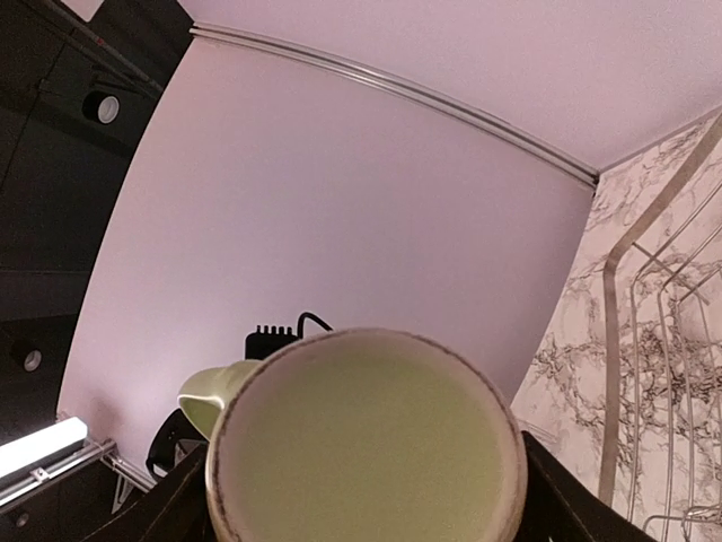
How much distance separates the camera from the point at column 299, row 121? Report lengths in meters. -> It's 0.739 meters away.
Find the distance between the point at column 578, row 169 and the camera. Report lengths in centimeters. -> Roughly 66.3 centimeters from the viewpoint.
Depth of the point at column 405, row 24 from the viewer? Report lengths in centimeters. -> Roughly 52.0 centimeters from the viewpoint.
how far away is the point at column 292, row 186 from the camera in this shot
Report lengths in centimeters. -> Around 73.4 centimeters.
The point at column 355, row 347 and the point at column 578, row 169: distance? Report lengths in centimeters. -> Best guess: 76.2 centimeters.
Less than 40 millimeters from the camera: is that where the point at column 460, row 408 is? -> No
